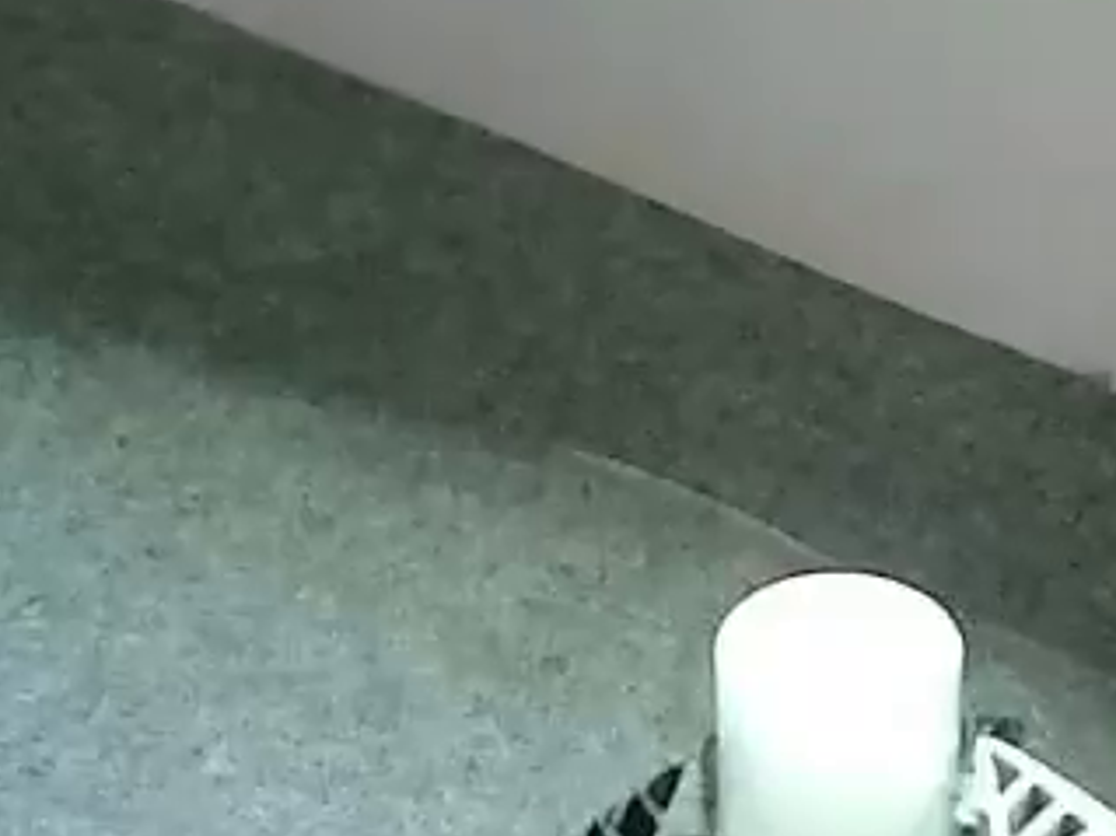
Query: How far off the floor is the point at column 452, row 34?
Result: about 31 millimeters
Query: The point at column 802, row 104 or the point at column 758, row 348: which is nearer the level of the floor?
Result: the point at column 758, row 348
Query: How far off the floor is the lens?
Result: about 371 millimeters
